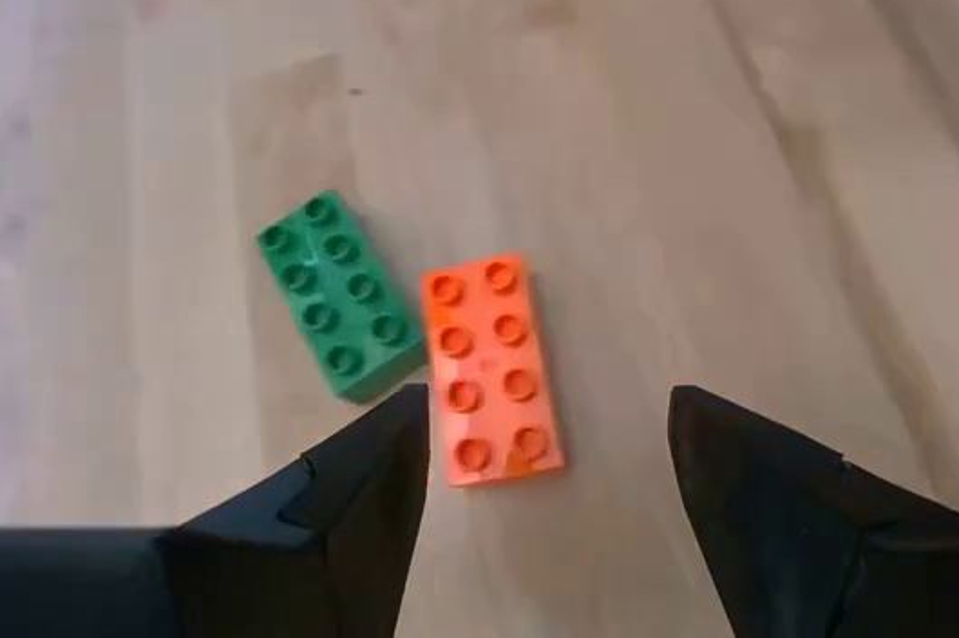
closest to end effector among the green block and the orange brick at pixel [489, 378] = The orange brick
